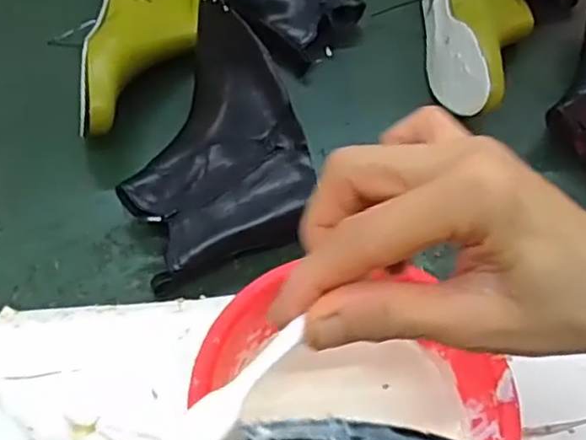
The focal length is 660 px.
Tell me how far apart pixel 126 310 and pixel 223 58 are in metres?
0.246

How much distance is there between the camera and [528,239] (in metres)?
0.220

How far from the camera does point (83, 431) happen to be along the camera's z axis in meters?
0.444

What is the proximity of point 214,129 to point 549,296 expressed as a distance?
0.417m

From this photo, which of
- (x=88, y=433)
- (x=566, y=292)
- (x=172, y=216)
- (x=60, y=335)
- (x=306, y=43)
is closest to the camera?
(x=566, y=292)

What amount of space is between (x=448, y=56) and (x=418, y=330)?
0.485 meters

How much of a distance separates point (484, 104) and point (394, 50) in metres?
0.167

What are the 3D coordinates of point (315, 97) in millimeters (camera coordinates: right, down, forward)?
(24, -132, 703)

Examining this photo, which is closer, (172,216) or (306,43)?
(172,216)

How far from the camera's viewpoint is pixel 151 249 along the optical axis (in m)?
0.576

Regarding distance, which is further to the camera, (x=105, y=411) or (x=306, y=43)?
(x=306, y=43)

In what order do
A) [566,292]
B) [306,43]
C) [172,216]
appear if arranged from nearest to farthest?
1. [566,292]
2. [172,216]
3. [306,43]

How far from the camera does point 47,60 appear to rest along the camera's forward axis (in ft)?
2.312

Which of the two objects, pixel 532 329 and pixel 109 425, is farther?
pixel 109 425

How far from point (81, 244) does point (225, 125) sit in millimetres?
164

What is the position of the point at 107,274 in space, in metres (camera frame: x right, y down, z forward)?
(-0.156, 0.046, 0.562)

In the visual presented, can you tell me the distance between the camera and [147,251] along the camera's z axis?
1.884ft

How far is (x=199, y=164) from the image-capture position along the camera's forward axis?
0.578 metres

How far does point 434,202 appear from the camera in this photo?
224mm

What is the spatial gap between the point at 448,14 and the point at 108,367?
0.480 metres

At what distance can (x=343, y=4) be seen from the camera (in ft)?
2.308

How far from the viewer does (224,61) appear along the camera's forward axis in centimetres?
60.3

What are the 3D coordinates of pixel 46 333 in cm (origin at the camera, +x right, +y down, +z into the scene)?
(-18.0, 8.3, 49.0)
